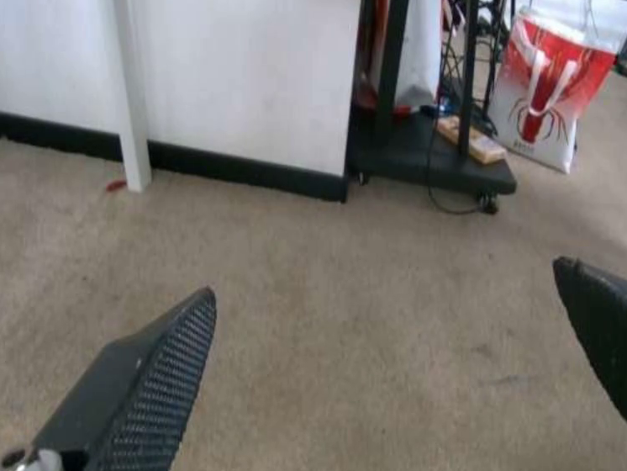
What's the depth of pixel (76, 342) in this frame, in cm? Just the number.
60.0
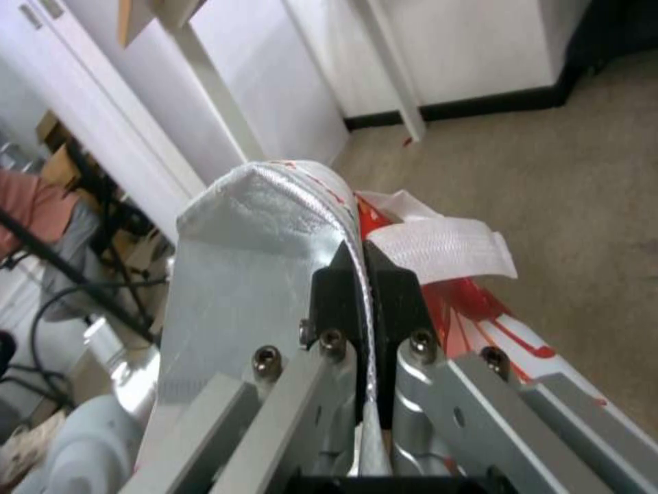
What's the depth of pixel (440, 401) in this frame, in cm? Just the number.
8.2
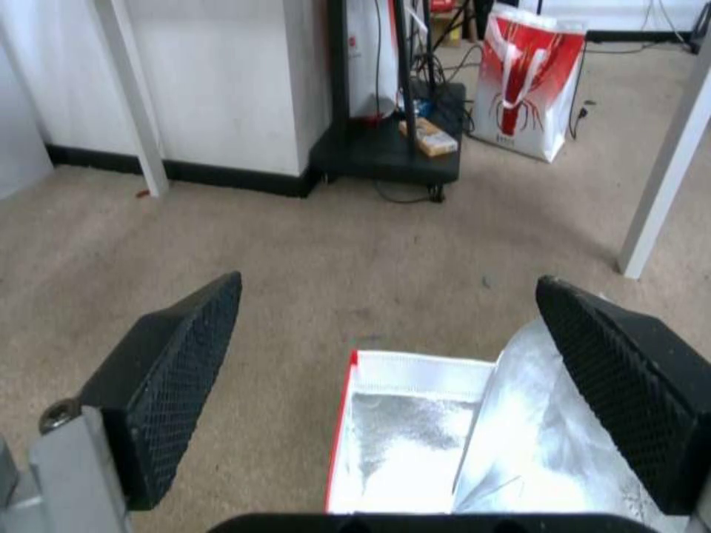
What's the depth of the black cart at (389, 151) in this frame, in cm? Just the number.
102.1
